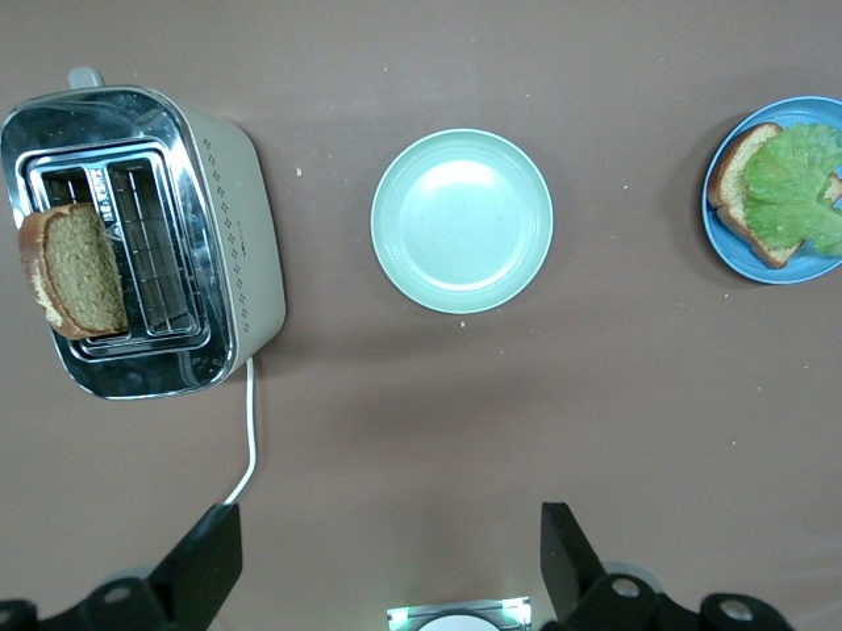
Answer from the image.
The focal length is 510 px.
The sideways correction needed to align the end effector with the plate at (x=463, y=204) is 52 mm to the right.
The plate at (x=463, y=204) lies ahead of the gripper tips, along the gripper axis, by 419 mm.
Relative to the gripper, the toaster slice is on the left.
Looking down the gripper's axis, the fingertips are behind the toaster slice by 227 mm.
Per the wrist feed, pointing the jaws at the toaster slice needs a move up.
